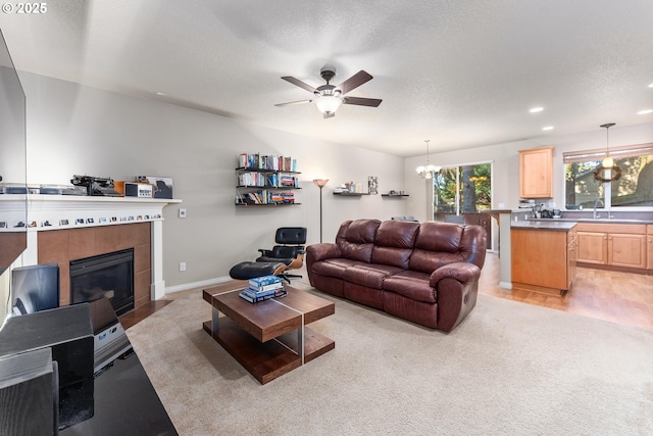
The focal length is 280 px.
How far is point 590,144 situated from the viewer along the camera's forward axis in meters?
5.24

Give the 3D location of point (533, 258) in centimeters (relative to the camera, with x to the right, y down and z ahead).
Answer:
(279, 55, 377)

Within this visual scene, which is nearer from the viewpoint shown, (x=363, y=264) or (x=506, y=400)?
(x=506, y=400)

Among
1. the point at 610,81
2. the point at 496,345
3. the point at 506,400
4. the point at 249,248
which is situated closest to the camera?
the point at 506,400

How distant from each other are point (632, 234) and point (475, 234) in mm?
3735

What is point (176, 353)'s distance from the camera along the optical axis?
224cm

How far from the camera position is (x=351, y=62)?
271 centimetres

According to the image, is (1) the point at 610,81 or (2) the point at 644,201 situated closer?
(1) the point at 610,81

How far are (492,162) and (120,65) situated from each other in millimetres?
6915

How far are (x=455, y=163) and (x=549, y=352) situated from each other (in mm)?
5614

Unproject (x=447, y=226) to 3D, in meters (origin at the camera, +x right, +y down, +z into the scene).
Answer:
(1.43, 0.10, 3.31)

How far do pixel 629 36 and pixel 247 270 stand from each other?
4261 mm

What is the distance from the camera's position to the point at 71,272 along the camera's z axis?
258 centimetres

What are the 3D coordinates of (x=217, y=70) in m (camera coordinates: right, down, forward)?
(-1.11, -1.51, 2.86)

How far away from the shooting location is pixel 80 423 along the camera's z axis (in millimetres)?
696

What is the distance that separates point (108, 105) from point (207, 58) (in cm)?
159

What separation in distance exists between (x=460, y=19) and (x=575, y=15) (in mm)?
821

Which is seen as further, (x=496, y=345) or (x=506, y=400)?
(x=496, y=345)

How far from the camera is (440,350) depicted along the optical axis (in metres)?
2.27

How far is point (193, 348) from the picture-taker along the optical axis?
91.0 inches

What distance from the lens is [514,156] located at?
6.14 meters

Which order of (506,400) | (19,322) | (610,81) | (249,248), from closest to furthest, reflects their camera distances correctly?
(19,322) < (506,400) < (610,81) < (249,248)

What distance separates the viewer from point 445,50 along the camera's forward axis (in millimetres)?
2521
